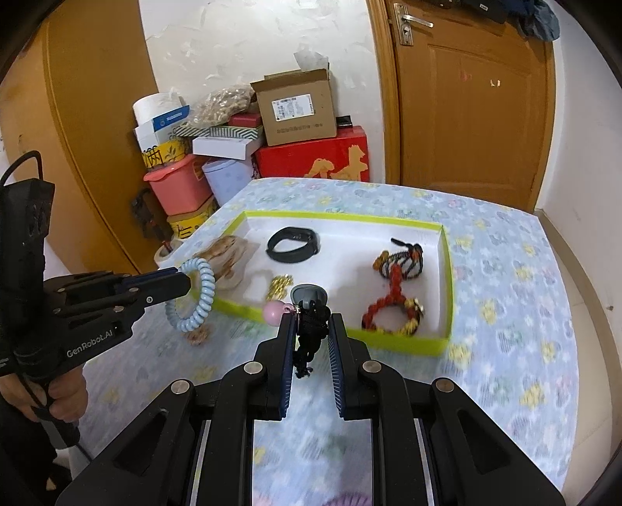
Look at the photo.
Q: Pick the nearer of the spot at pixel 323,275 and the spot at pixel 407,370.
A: the spot at pixel 407,370
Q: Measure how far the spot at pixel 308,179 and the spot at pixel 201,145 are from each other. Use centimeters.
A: 48.5 centimetres
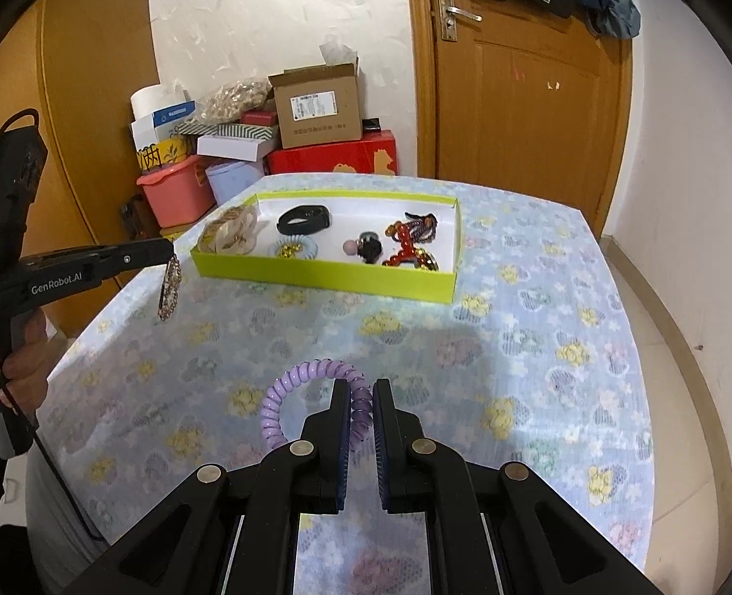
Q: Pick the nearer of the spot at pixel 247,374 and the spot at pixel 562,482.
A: the spot at pixel 562,482
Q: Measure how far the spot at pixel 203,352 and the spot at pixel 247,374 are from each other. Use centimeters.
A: 5.3 centimetres
